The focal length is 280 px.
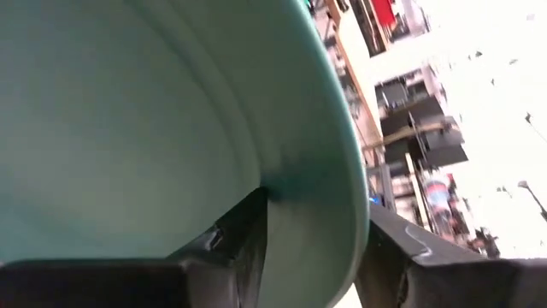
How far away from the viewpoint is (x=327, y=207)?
8.3cm

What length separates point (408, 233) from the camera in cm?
6.8

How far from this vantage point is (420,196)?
10.008 ft

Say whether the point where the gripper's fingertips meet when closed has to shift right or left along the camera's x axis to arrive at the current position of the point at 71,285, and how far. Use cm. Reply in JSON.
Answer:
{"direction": "left", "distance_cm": 3.5}

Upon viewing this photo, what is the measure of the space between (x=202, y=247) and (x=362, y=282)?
5.0cm

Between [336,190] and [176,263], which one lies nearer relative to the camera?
[176,263]

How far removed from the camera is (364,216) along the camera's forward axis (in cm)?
7.8

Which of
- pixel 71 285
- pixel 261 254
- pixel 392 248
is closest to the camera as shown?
pixel 71 285

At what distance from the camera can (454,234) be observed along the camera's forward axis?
9.579 feet

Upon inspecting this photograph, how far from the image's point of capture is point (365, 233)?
0.247 feet

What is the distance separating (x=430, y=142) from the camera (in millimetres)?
3664

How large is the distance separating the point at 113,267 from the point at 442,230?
3507mm

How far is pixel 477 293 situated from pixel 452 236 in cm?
352.4

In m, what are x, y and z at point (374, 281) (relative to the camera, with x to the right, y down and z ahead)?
(0.028, 0.035, 0.074)

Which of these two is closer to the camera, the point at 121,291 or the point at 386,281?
the point at 121,291

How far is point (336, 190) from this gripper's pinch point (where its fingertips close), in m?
0.03

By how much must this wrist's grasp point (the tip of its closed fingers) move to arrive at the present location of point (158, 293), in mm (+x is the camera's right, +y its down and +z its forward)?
(-25, -1, -75)

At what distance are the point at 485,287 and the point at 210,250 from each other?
0.05 metres

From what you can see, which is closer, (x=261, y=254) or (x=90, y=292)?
(x=90, y=292)

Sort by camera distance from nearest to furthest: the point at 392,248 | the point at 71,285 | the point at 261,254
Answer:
the point at 71,285
the point at 392,248
the point at 261,254

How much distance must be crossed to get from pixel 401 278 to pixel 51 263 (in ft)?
0.21

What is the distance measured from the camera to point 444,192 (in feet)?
9.95

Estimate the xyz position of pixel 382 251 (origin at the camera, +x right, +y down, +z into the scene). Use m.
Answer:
(0.028, 0.025, 0.070)

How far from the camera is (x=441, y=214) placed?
296.1cm

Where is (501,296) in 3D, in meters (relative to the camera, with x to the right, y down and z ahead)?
(0.032, 0.020, 0.039)
